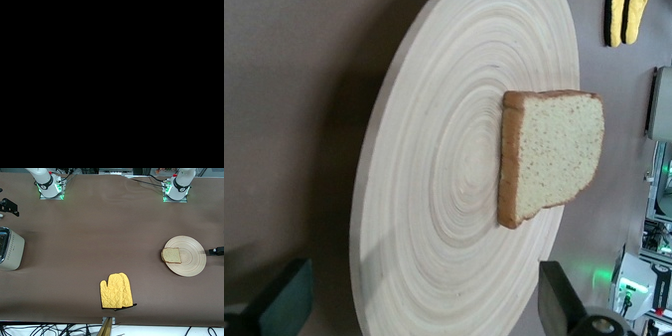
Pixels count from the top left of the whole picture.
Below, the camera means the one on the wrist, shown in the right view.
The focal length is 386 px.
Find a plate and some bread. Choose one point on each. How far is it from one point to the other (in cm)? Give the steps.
Plate: pixel (448, 138), depth ≈ 25.7 cm
Bread: pixel (551, 153), depth ≈ 34.7 cm
Offset in the image plane ≈ 9.4 cm
Depth offset = 34.7 - 25.7 = 9.0 cm
Straight-line distance = √(offset in the image plane² + depth offset²) = √(9.4² + 9.0²) = 13.0 cm
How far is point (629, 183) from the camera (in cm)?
114.9
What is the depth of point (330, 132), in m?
0.190
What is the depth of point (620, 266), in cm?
119.7
